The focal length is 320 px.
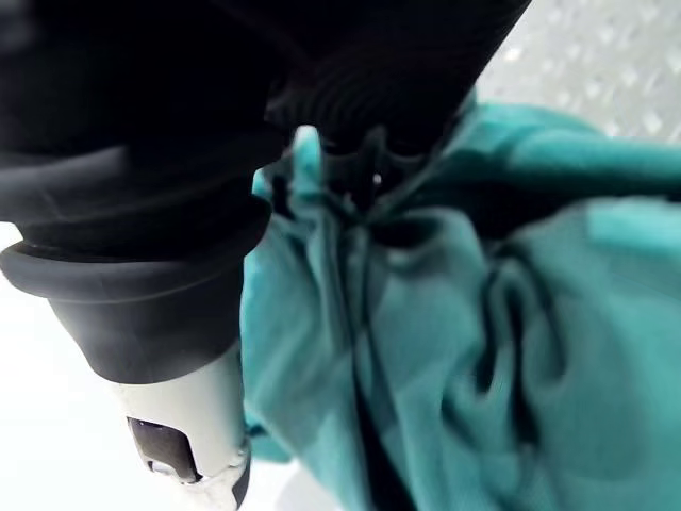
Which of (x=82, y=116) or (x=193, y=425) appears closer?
(x=82, y=116)

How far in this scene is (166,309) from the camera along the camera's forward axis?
0.199ft

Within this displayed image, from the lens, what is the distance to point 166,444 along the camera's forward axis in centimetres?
7.9

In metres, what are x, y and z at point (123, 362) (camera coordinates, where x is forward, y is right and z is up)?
(0.067, -0.043, -0.020)

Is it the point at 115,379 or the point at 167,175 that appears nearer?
the point at 167,175

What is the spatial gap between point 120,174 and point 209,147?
0.01 metres

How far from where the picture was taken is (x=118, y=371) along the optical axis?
6.8 centimetres

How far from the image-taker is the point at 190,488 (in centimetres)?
8.8

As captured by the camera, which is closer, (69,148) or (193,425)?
(69,148)

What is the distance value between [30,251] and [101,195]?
22 mm

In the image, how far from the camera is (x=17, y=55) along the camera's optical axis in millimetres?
36

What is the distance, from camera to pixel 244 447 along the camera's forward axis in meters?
0.09

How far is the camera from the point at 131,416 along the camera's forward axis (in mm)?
75

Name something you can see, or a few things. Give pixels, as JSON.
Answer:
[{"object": "teal cloth", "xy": [510, 320]}]

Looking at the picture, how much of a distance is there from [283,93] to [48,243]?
5.1cm

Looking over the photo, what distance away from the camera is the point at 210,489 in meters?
0.09

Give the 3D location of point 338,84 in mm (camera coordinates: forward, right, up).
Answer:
(71, 2, 40)

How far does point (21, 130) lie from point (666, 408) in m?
0.13
